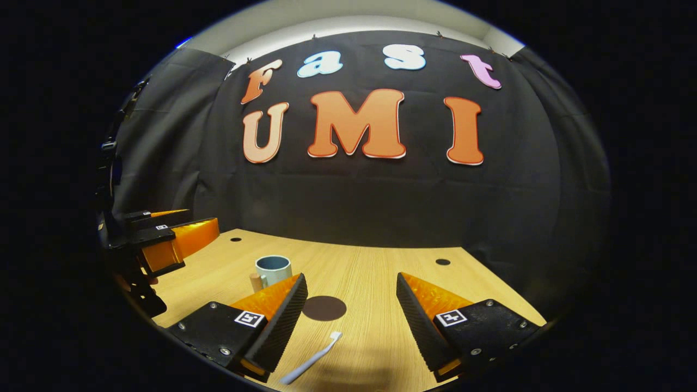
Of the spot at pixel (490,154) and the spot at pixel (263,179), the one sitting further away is the spot at pixel (263,179).
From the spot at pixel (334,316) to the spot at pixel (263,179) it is 66.2 cm.
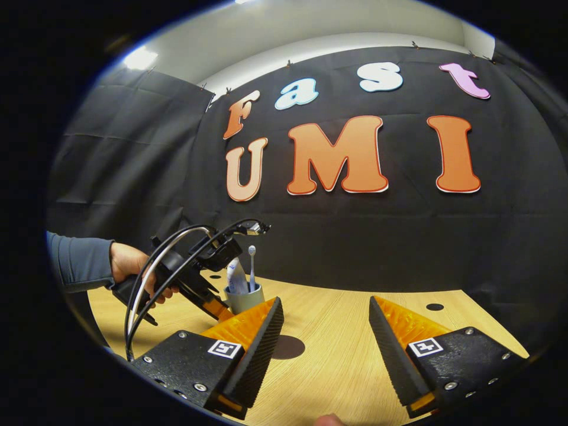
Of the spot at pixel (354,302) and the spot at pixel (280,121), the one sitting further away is the spot at pixel (280,121).
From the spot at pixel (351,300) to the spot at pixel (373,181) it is 41.4 cm.
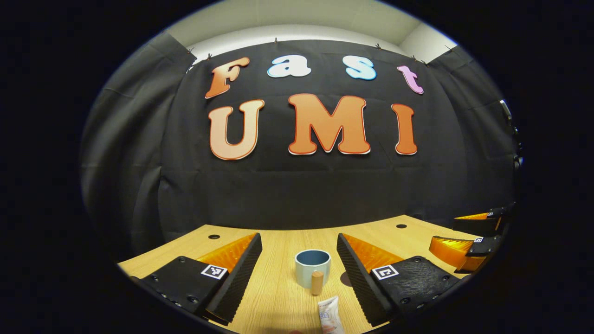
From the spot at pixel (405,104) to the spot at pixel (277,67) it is 72.8 cm.
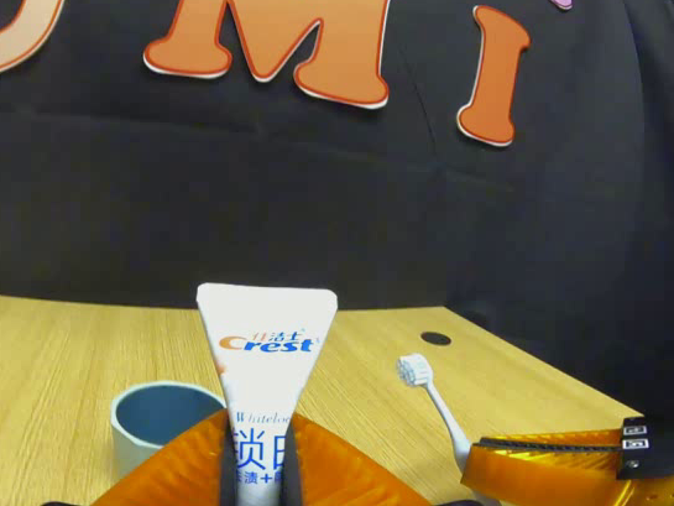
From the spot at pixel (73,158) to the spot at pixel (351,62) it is 46.9 cm.
